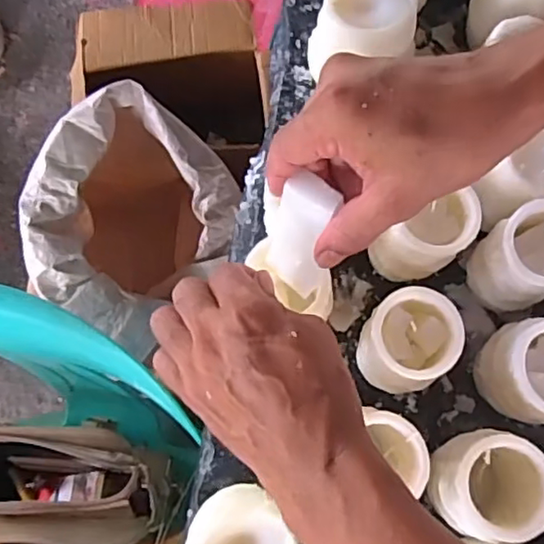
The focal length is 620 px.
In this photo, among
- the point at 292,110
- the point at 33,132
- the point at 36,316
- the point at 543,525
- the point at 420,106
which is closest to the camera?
the point at 420,106

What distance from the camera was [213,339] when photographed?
31.8cm

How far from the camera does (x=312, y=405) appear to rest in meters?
0.305

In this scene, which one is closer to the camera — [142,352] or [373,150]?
[373,150]

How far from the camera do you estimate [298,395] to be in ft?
1.005

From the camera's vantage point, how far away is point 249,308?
0.317m

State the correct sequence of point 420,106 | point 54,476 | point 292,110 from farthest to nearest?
point 54,476
point 292,110
point 420,106

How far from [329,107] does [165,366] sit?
0.570 ft

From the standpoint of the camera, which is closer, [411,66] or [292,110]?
[411,66]

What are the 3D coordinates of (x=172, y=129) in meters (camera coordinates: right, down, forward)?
(-0.122, -0.174, 0.751)

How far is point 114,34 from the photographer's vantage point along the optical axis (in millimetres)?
1121

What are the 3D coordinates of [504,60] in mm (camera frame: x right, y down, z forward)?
(112, -102, 285)

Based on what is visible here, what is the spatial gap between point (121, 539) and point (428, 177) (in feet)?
1.821

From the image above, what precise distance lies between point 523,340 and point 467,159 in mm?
158

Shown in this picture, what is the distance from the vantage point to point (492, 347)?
44.7 cm

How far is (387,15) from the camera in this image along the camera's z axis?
44.1 centimetres

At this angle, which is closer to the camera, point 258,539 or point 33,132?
point 258,539

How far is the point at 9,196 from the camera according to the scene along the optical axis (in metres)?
1.305

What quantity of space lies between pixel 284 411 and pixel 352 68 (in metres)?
0.169

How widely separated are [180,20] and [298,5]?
2.030 feet

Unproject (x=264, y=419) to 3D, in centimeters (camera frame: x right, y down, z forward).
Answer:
(-0.3, 7.2, 31.0)

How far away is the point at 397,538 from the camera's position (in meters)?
0.273

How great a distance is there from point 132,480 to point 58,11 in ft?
3.643
